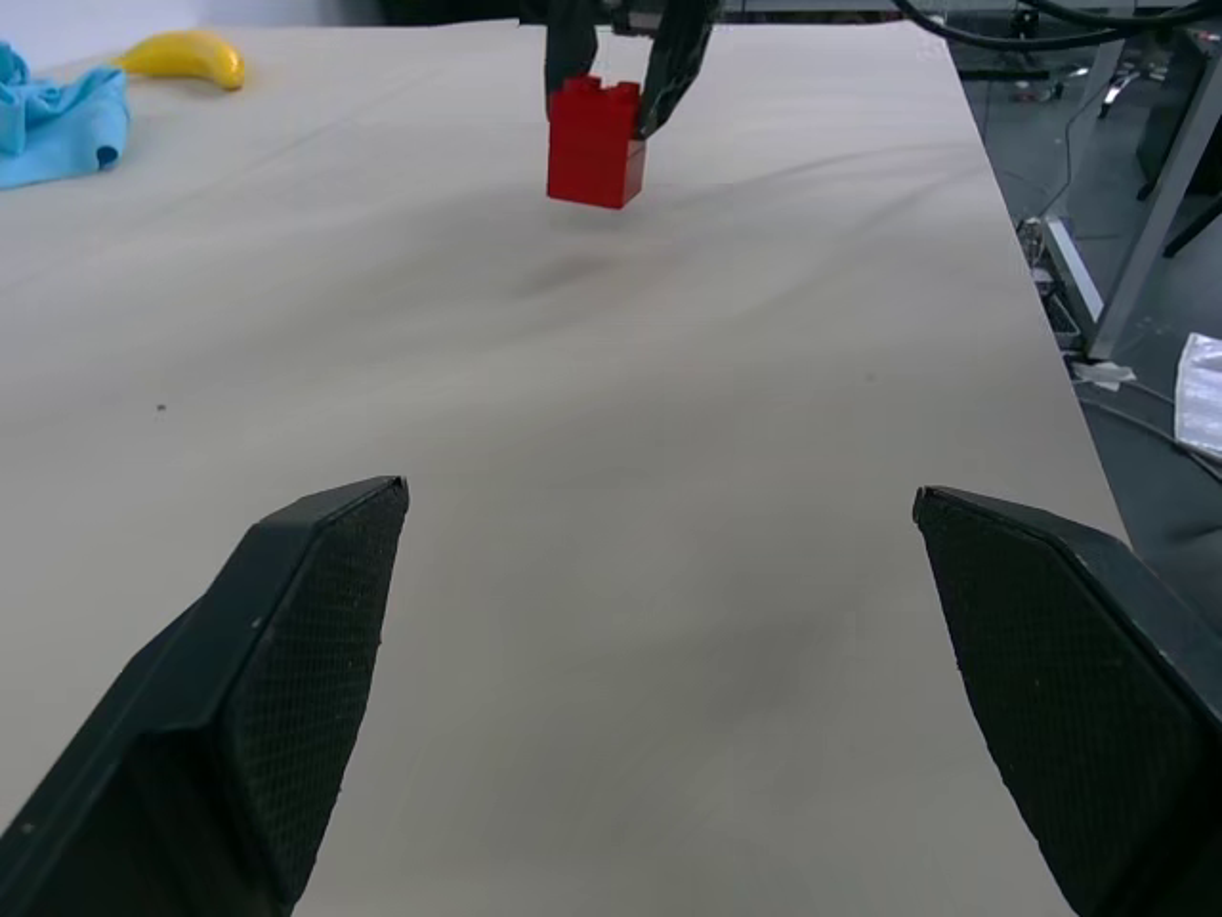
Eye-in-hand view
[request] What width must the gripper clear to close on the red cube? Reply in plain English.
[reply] Close to 4.0 centimeters.
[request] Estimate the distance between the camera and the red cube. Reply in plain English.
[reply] It's roughly 31.7 centimeters from the lens.
